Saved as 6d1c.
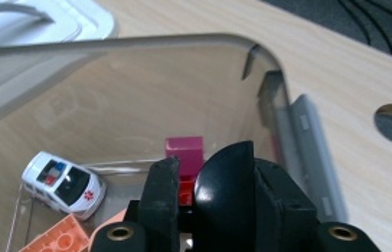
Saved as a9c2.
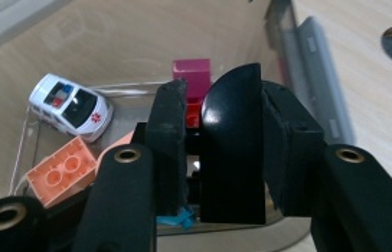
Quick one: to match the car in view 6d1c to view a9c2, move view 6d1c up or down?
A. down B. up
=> B. up
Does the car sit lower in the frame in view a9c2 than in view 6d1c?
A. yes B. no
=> B. no
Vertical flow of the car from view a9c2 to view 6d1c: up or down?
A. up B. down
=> B. down
